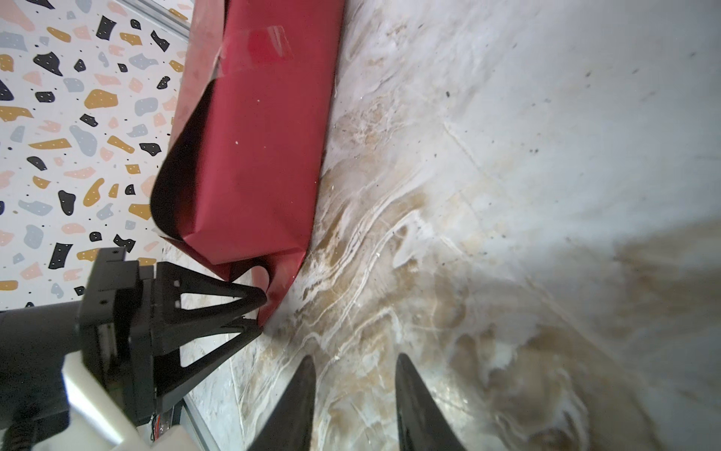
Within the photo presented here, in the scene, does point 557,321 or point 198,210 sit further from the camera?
point 198,210

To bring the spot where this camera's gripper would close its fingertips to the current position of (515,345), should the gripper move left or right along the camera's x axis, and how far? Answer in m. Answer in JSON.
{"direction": "right", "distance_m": 0.059}

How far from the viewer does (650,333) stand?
0.070 metres

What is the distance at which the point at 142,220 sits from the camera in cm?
63.8

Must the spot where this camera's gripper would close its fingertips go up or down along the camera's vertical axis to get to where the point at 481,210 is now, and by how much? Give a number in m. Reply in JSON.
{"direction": "up", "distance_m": 0.055}

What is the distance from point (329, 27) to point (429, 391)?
0.731 ft

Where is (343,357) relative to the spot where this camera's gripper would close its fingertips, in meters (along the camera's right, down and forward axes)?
(-0.006, 0.024, 0.055)

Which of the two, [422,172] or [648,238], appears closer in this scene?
[648,238]

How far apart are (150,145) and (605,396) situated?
87.2cm

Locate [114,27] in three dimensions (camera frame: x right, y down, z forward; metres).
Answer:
(-0.586, -0.443, 0.610)

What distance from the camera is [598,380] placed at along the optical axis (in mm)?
76

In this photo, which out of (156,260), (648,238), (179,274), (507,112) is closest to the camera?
(648,238)

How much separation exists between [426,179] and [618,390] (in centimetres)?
9.4

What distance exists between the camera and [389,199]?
142 mm

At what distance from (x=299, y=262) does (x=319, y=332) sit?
1.98 inches

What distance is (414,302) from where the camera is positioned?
0.401 feet

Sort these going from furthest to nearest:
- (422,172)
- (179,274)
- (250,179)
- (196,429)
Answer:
(196,429) > (179,274) > (250,179) > (422,172)

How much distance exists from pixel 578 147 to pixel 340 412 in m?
0.163

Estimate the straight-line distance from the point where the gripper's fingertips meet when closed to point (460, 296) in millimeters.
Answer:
52

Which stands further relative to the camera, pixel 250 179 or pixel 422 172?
pixel 250 179

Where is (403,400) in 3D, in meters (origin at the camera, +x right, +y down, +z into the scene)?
(0.015, 0.051, 0.077)

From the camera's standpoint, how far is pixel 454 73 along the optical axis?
4.90 inches

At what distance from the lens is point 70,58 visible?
0.559 meters

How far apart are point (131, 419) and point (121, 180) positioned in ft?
2.193

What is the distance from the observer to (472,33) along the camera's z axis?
121 millimetres

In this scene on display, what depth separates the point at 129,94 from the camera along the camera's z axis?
24.72 inches

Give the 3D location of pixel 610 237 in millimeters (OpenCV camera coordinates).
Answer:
(79, 4, 78)
